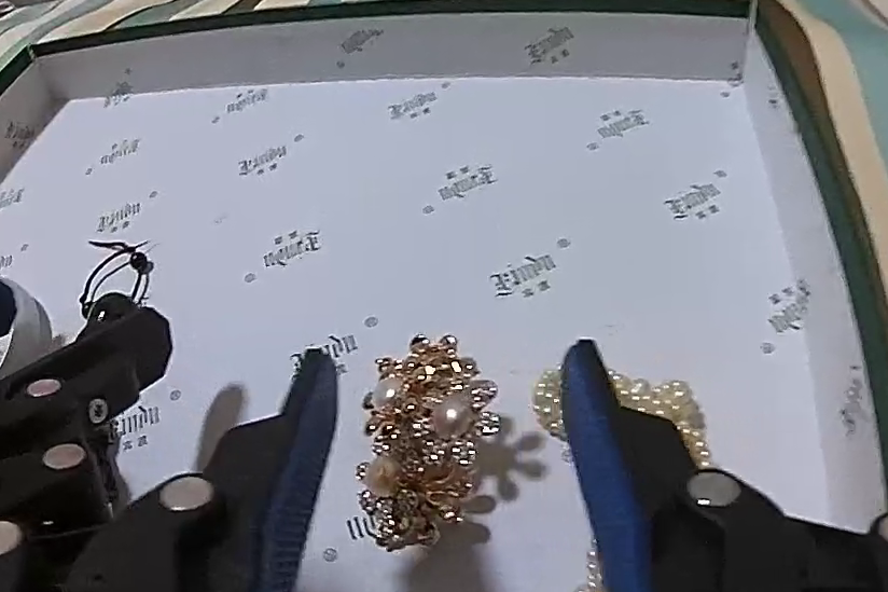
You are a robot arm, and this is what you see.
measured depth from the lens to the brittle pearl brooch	139 mm
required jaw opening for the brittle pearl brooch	27 mm
